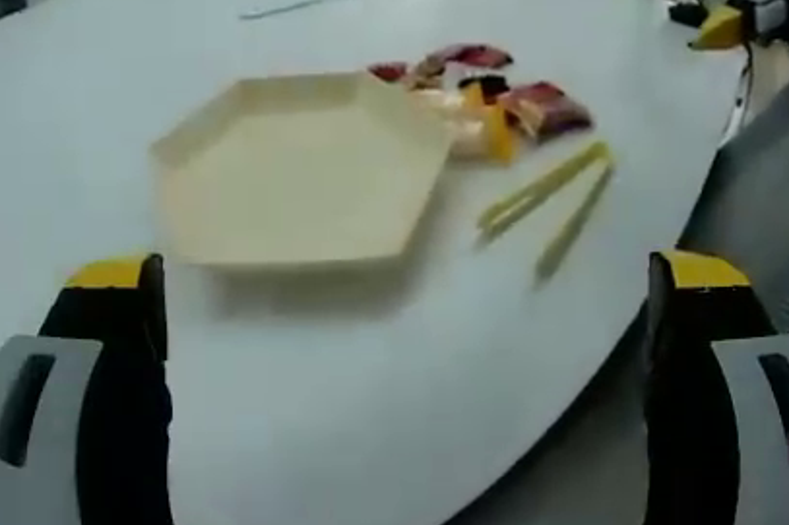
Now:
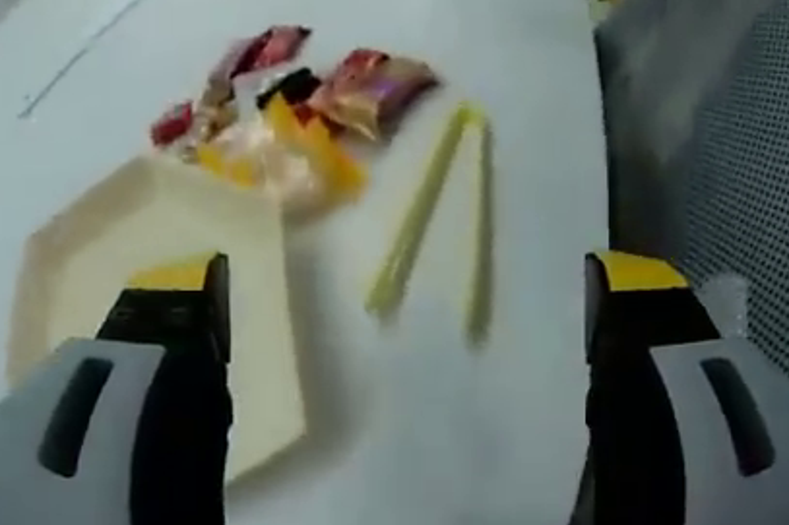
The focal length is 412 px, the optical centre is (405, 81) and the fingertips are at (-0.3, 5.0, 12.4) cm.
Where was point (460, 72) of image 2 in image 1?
[608, 125]
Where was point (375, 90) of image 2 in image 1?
[547, 106]
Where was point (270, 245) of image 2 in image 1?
[432, 158]
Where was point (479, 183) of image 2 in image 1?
[589, 193]
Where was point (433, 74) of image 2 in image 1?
[589, 117]
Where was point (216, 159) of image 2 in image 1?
[413, 101]
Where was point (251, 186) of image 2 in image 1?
[438, 117]
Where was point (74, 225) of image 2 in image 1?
[275, 93]
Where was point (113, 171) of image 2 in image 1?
[327, 73]
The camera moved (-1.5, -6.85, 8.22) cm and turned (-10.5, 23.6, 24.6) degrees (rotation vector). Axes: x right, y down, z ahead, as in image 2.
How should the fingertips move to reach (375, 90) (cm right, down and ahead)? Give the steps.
Same point in image 1: (547, 106)
Lens distortion: small
With the camera's turn undone = (547, 106) rotated by (10.5, -23.6, -24.6) degrees = (359, 8)
Shift in y = 8 - 90 = -82 px
Pixels from centre = 8 - 81 = -73 px
Depth = (focal length * move down - pixels from centre * move ahead) / shift = (412 * (-6.85) - (-73) * 8.22) / (-82) = (-2822.2 - (-600.06)) / (-82) = -2222.14 / (-82) = 27.1 cm
Right of the camera = (x - centre x) * depth / focal length = (375 - 405) * 27.1 / 412 = -2.0 cm
Down from the camera = (y - centre y) * depth / focal length = (90 - 81) * 27.1 / 412 = 0.6 cm
Offset = (right, down, depth) - fingertips = (-2.0, 0.6, 27.1) - (-0.3, 5.0, 12.4) = (-1.7, -4.4, 14.7) cm
Between the fingers? no
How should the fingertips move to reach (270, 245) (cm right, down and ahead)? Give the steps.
Same point in image 1: (432, 158)
Lens distortion: too large to triangulate
Depth by eye ≈ 19.4 cm
Right of the camera ≈ -7.1 cm
Down from the camera ≈ 8.5 cm
Offset = (right, down, depth) - fingertips = (-7.1, 8.5, 19.4) - (-0.3, 5.0, 12.4) = (-6.8, 3.5, 7.0) cm
Between the fingers? no
